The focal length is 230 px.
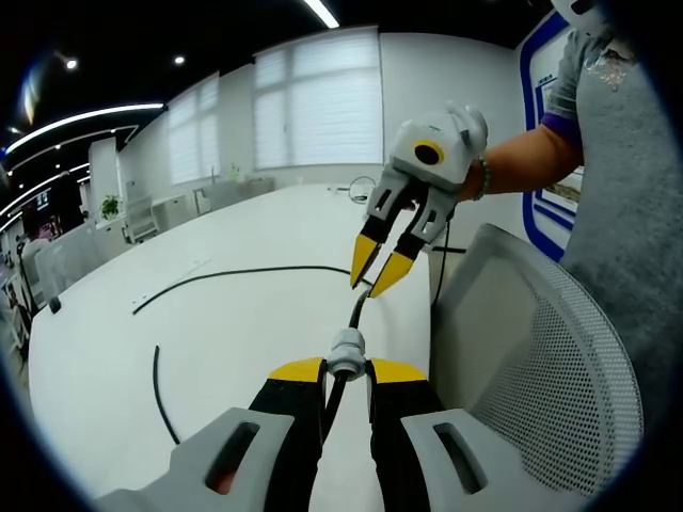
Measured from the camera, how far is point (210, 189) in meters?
1.51

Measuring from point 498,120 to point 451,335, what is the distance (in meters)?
2.54

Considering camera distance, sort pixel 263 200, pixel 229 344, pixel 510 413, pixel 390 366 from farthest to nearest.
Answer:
pixel 263 200
pixel 229 344
pixel 510 413
pixel 390 366

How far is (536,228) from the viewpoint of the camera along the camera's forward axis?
156.4cm

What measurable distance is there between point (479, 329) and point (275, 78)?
10.873ft

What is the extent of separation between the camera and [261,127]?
251.3cm

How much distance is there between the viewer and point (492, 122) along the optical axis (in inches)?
66.36

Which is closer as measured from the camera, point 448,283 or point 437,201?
point 437,201

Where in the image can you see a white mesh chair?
(512, 352)

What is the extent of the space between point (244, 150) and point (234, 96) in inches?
37.95

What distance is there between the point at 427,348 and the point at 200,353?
1.098 ft

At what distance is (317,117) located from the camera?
7.496 ft

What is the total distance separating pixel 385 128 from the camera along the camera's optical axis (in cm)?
211.7

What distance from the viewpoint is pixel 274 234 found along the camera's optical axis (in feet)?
2.47

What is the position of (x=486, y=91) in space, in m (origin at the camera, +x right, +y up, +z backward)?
(1.496, 1.776, -1.552)

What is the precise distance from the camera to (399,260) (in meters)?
0.20

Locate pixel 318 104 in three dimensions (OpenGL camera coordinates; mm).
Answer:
(-317, 1817, -2208)

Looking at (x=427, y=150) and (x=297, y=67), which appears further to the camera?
(x=297, y=67)
